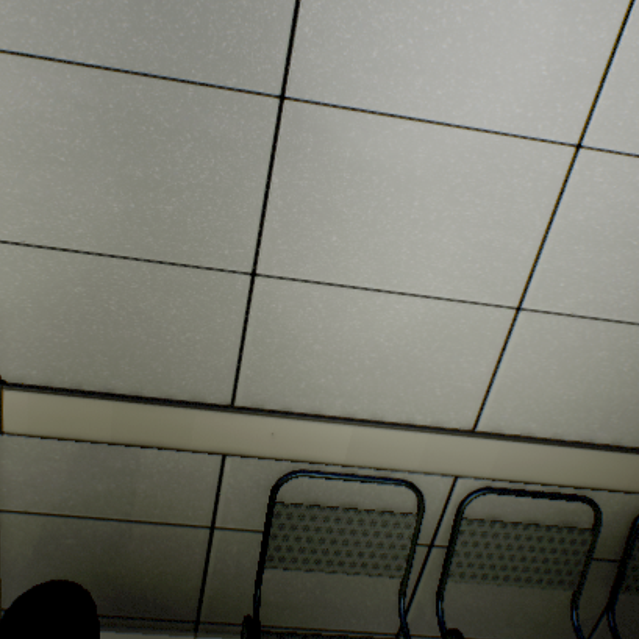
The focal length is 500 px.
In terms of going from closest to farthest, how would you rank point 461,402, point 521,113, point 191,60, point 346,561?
point 191,60, point 521,113, point 461,402, point 346,561

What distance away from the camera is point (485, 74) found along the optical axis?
1.28m

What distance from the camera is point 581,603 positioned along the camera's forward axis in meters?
2.29

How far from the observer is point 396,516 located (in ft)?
6.05

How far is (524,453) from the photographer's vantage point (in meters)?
1.81

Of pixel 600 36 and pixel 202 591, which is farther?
pixel 202 591

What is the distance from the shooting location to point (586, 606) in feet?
7.54

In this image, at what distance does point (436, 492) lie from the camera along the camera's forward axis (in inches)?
74.9

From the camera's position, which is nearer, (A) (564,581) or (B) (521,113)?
(B) (521,113)

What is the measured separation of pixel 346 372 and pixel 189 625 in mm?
1256

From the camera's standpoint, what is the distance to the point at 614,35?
1.29 m

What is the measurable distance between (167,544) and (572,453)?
143 centimetres

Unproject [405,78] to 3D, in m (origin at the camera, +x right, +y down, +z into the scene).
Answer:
(0.21, -0.61, 1.25)

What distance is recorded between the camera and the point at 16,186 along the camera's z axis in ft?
3.94

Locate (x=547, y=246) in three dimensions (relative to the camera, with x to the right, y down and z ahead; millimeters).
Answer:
(648, -222, 1530)

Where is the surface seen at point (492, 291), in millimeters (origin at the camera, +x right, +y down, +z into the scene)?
(505, -93, 1570)

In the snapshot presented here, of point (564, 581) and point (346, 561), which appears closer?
point (346, 561)

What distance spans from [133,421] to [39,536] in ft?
2.11

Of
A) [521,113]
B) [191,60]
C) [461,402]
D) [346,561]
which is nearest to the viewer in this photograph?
[191,60]

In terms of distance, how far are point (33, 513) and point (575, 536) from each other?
1.91m

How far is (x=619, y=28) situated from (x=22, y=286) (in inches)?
67.3

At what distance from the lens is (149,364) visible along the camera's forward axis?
150 cm

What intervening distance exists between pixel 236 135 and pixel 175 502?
49.3 inches
